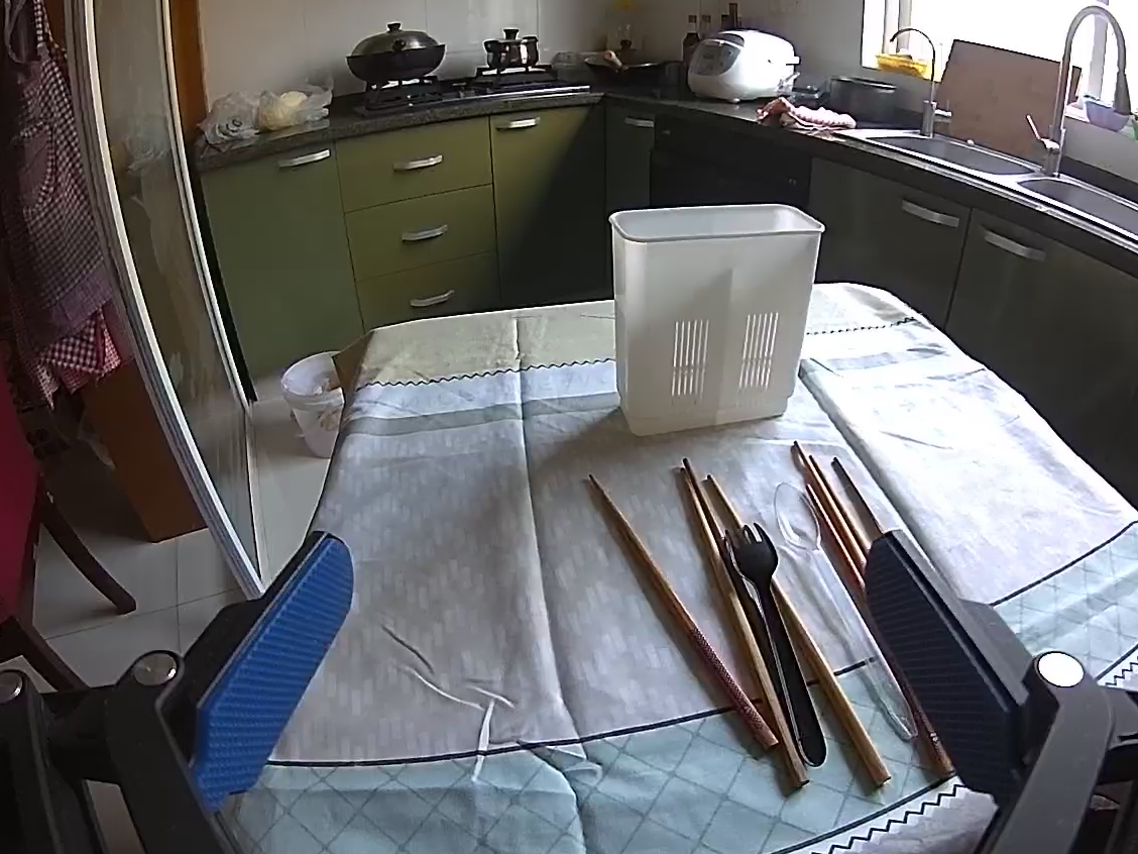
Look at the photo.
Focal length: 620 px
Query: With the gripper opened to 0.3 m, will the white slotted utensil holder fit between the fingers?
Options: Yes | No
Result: Yes
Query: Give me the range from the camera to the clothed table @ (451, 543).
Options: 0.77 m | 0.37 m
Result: 0.37 m
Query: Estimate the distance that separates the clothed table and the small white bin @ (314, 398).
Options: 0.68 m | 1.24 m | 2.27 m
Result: 1.24 m
